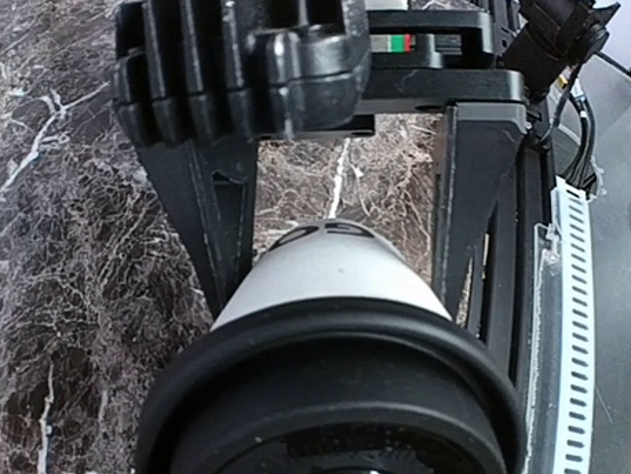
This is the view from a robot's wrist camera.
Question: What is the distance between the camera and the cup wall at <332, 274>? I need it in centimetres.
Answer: 10.8

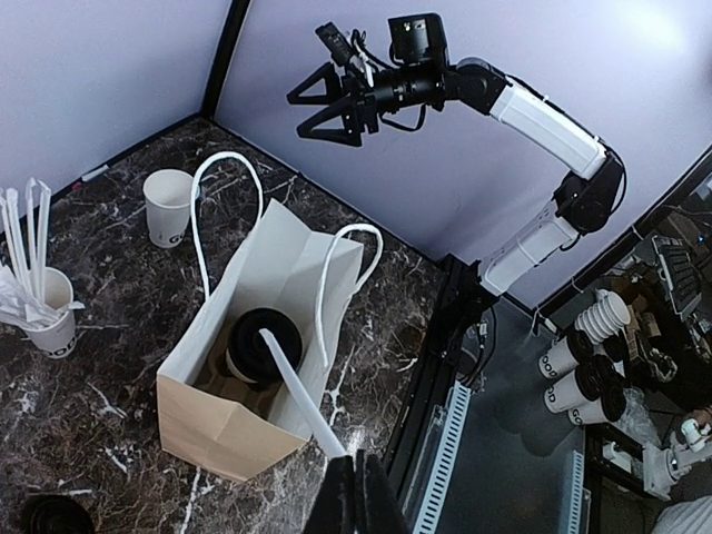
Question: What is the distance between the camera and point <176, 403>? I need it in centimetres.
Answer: 25.4

